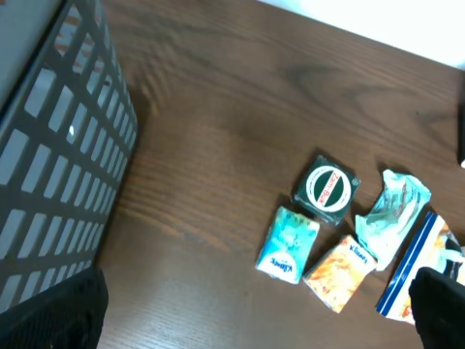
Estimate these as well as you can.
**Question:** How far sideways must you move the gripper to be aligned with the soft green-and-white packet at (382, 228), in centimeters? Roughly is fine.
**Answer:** 15 centimeters to the right.

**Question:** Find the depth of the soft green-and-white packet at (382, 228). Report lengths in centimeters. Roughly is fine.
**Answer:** 36 centimeters.

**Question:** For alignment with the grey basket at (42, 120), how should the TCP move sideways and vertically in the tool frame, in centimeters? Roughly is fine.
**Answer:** 11 centimeters to the left / 3 centimeters up.

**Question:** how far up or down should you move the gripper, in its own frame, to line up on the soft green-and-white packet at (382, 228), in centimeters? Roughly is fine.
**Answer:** 14 centimeters down.

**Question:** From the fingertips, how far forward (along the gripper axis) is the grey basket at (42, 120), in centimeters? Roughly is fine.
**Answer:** 9 centimeters.

